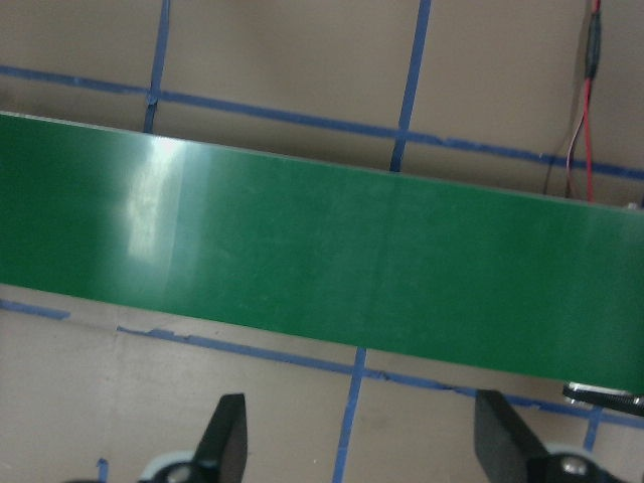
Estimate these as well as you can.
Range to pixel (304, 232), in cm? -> Roughly 38.7 cm
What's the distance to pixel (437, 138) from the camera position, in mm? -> Roughly 439 mm
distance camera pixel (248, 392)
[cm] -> Roughly 47.9 cm
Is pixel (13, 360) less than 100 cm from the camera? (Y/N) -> Y
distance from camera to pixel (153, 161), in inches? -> Roughly 15.3 in
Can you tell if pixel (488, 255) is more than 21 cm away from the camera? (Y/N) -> Y
